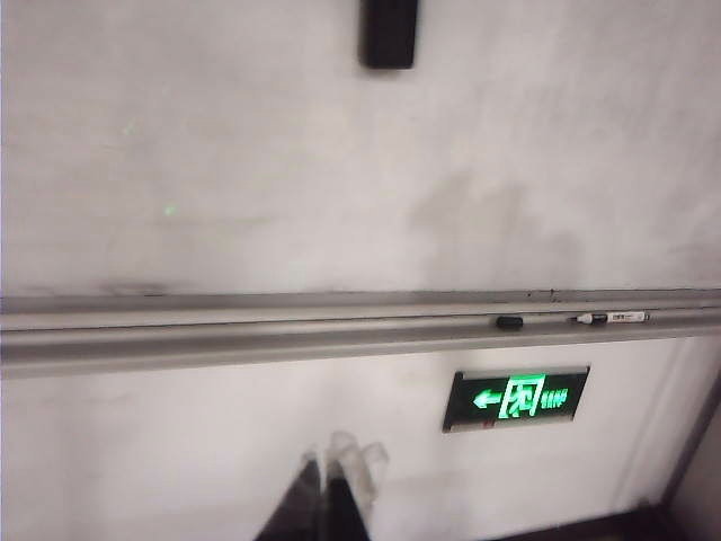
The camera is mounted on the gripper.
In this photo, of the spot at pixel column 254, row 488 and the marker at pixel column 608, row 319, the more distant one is the spot at pixel column 254, row 488.
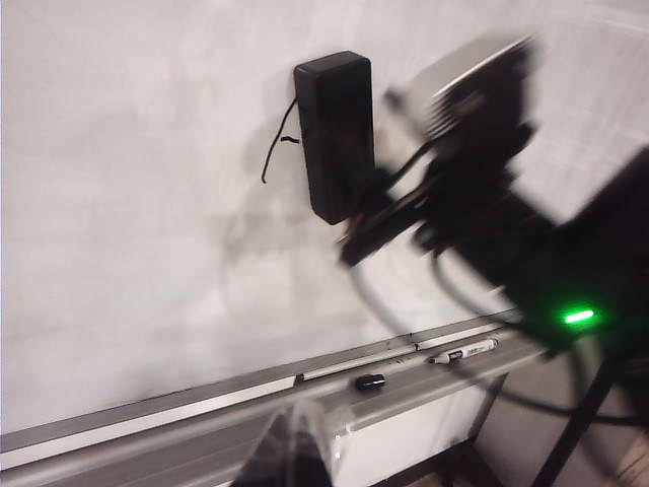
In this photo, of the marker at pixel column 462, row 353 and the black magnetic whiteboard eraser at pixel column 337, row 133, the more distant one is the marker.
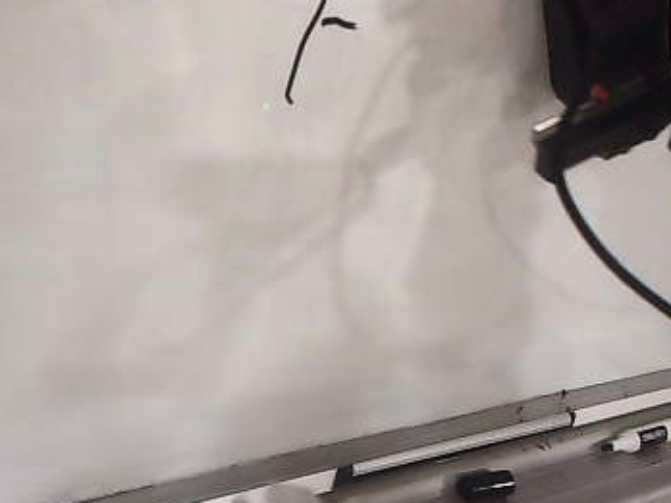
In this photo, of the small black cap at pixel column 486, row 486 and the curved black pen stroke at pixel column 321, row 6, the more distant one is the small black cap.
